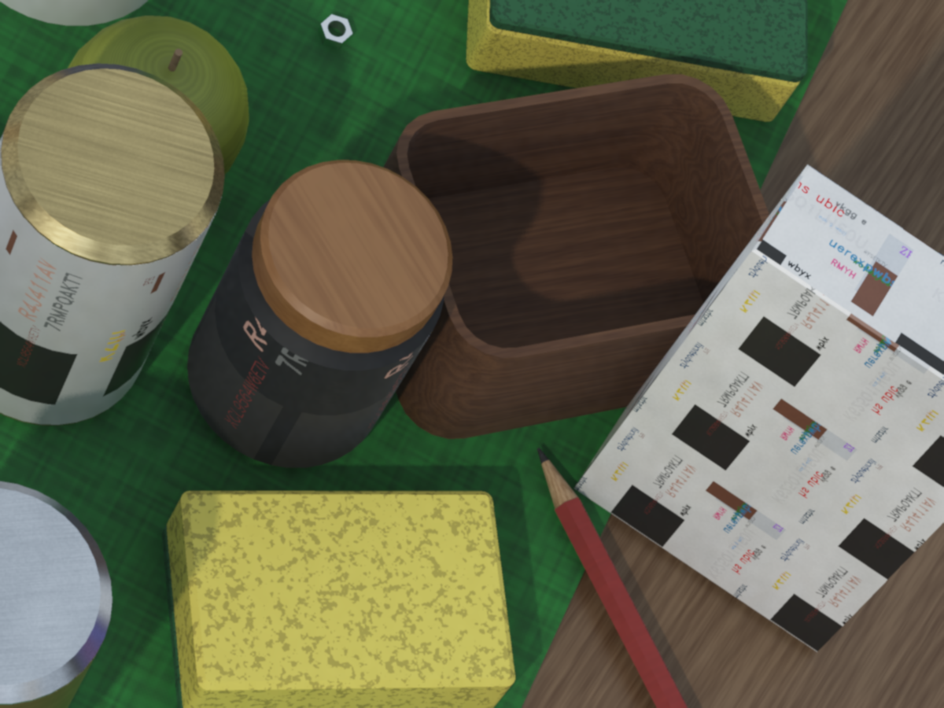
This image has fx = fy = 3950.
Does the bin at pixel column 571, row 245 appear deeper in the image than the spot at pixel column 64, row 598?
yes

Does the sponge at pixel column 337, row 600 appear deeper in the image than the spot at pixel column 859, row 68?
no

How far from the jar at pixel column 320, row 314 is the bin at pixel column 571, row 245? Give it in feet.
0.6

